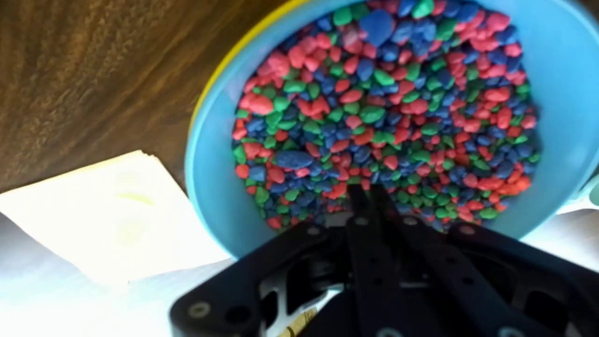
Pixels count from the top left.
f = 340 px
Prompt: What's the z-distance of the substance at (374,117) from the camera? (Unit: inches)
Response: 5.9 in

Prompt: The spot at pixel (165,205): less than 20 in from camera?
Response: yes

Prompt: What depth does the camera see the spot at pixel (94,250) at? (Unit: inches)
Response: 10.9 in

Prompt: Estimate depth: the spot at pixel (314,319). (Unit: inches)
Response: 3.3 in

Prompt: Looking at this photo, would you say the spot at pixel (348,312) is nearer to the camera than the spot at pixel (1,116)?
Response: yes

